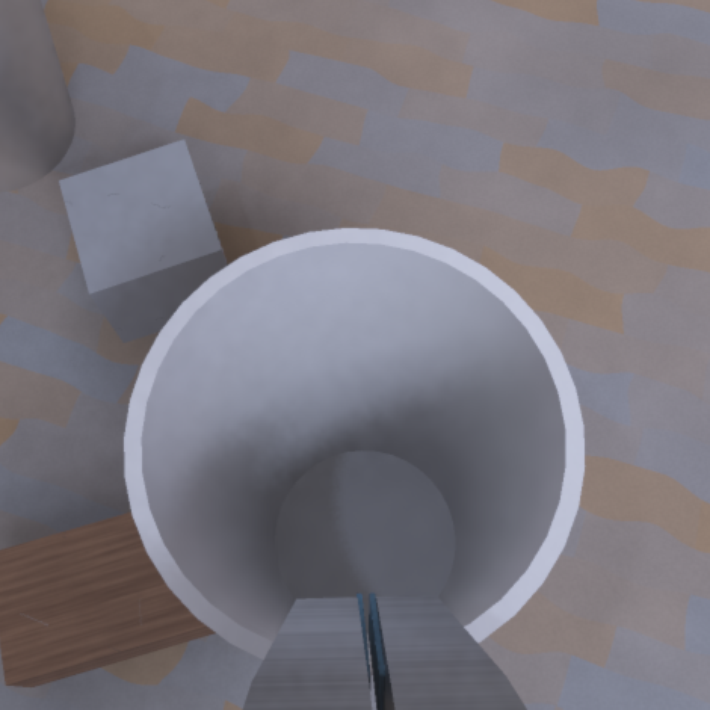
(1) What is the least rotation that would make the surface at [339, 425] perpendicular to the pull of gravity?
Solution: 84°
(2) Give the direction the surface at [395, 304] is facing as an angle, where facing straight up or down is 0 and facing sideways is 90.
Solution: 84°
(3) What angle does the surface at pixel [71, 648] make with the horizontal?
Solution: 0°
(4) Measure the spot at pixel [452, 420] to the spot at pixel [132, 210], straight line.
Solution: 0.105 metres
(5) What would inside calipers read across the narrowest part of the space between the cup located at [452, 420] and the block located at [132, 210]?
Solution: 0.048 metres
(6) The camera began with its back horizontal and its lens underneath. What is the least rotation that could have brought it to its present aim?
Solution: 20°
